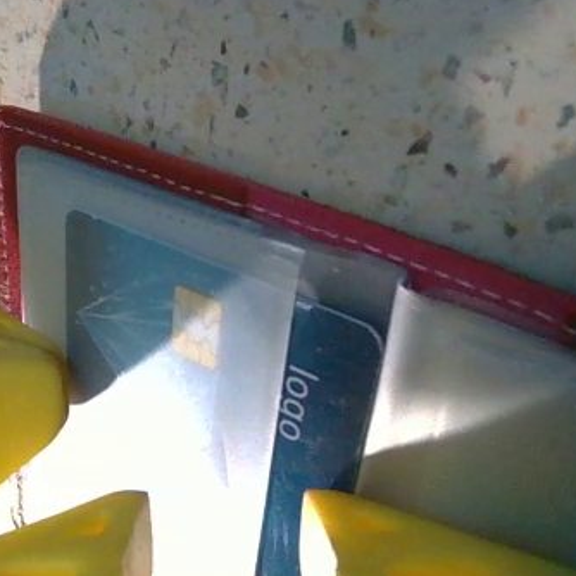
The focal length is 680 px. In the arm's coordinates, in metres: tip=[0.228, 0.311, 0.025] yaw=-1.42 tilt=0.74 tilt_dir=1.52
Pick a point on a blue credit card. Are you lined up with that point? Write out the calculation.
Blue credit card: pixel (326, 390)
Where the gripper would land if lowered straight down: (272, 489)
Gap right in the image ≈ 0.008 m
Gap up in the image ≈ 0.020 m
Image right, in the arm's axes = (cos(yaw), sin(yaw)) = (cos(-1.42), sin(-1.42)) = (0.150, -0.989)
Image up, in the arm's axes = (-sin(yaw), cos(yaw)) = (0.989, 0.150)
Move = gap right * image right + gap up * image up = 0.008 * (0.150, -0.989) + 0.020 * (0.989, 0.150) = (0.021, -0.005) m
Goal = tip + move = (0.228, 0.311) + (0.021, -0.005) = (0.249, 0.306) m
Distance to move = sqrt(0.021^2 + (-0.005)^2) = 0.022 m
Lined up (within 0.02 m)? 0.022 >= 0.02, so no
